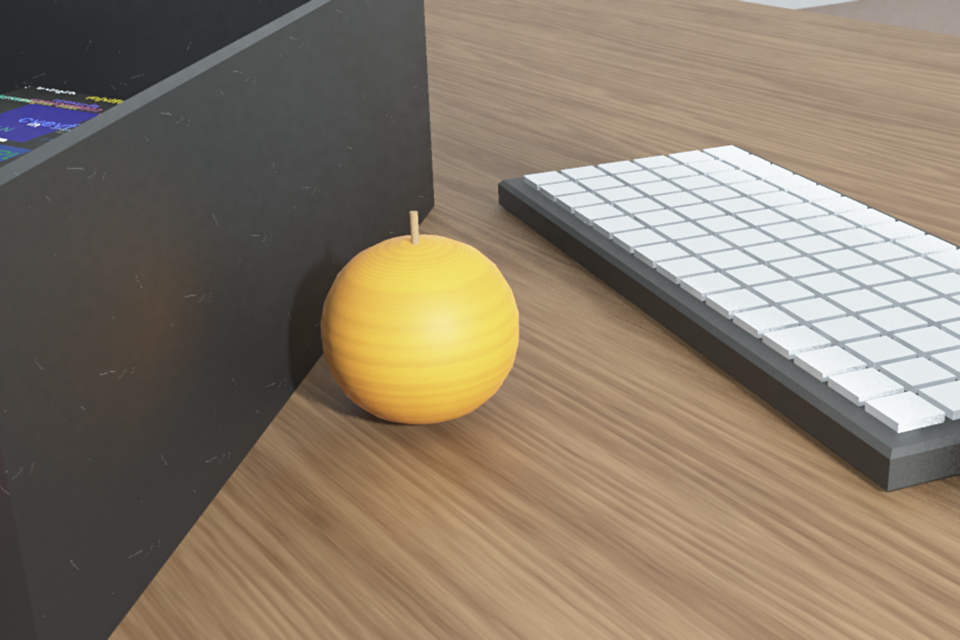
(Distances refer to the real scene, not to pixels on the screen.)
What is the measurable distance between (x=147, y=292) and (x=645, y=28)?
770 mm

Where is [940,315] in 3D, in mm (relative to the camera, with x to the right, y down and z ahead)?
(157, -2, 461)

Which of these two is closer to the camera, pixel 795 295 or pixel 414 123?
pixel 795 295

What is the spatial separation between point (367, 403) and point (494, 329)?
46 millimetres

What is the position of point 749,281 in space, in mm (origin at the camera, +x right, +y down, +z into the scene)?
(99, -14, 497)

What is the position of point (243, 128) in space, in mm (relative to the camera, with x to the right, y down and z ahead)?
(-71, -58, 408)

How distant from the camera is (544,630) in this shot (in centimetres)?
33.1

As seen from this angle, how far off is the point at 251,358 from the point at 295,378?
0.141 feet

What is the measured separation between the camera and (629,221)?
0.566 metres

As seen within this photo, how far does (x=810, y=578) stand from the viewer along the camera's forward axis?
0.348 meters

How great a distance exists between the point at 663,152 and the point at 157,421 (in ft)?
1.399

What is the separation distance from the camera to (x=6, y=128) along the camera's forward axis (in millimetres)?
552

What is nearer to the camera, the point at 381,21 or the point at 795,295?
the point at 795,295

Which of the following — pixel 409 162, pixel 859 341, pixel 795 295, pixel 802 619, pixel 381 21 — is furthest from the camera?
pixel 409 162

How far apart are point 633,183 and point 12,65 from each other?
307 mm

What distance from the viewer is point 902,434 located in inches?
15.30

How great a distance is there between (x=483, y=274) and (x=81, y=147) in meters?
0.144

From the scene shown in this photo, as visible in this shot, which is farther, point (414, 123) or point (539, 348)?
point (414, 123)

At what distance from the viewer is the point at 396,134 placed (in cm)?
57.8

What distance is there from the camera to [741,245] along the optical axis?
53.3 cm

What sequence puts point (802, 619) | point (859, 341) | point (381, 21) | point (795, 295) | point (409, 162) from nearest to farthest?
point (802, 619), point (859, 341), point (795, 295), point (381, 21), point (409, 162)

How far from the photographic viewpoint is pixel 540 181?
62.4 cm

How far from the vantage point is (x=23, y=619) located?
0.300 meters
